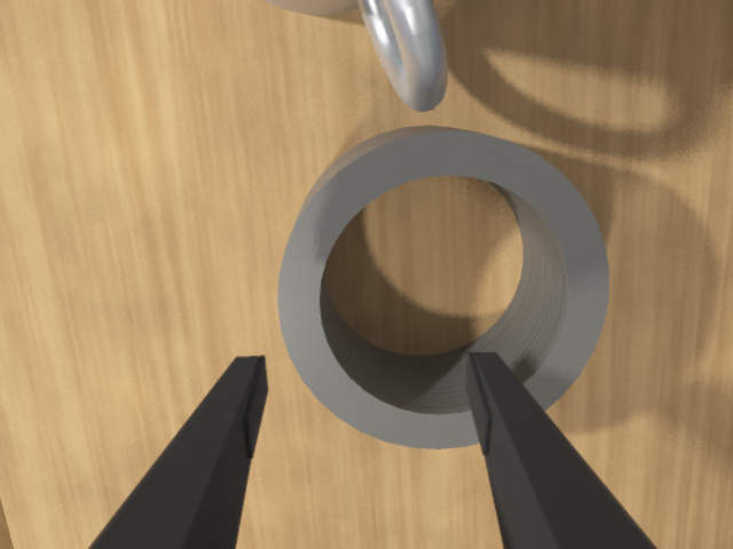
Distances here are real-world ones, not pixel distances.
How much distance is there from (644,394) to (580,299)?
9.0 centimetres

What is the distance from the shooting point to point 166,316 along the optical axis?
0.763 feet

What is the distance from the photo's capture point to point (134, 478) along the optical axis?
0.822 ft

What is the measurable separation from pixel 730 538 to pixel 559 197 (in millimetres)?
198

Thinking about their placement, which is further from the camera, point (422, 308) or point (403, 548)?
point (403, 548)

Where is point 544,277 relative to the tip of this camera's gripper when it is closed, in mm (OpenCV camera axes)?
(61, -21, 71)

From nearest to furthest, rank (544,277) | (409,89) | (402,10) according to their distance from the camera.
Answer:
(402,10) → (409,89) → (544,277)

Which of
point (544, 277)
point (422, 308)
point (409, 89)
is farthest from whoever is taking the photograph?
point (422, 308)

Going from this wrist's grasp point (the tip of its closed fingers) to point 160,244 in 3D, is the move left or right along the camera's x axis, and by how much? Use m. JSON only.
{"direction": "left", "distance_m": 0.076}

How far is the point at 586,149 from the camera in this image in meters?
0.22

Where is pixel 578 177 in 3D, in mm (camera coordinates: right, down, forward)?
(78, -36, 226)

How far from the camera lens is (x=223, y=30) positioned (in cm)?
20.7

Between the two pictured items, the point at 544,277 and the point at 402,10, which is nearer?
the point at 402,10

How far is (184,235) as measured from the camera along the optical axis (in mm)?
225

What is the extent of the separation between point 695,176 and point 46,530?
29.4 cm

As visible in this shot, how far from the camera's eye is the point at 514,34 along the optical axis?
0.693 ft

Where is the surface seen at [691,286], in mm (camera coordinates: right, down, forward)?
(127, 5, 239)

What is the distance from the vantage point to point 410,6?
0.12 m

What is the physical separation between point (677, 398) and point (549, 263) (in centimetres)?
10.0

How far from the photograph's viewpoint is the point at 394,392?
0.20 metres

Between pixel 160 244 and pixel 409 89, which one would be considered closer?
pixel 409 89

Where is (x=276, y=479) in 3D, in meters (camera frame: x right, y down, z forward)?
(-0.037, 0.085, 0.254)

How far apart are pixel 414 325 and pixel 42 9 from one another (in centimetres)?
16.9

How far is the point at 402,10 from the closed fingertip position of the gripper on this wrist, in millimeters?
77

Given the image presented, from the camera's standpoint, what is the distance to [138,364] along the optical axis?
23.7 cm

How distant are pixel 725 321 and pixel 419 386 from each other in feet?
0.42

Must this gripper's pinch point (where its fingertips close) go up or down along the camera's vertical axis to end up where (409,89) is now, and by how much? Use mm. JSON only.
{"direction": "up", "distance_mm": 66}
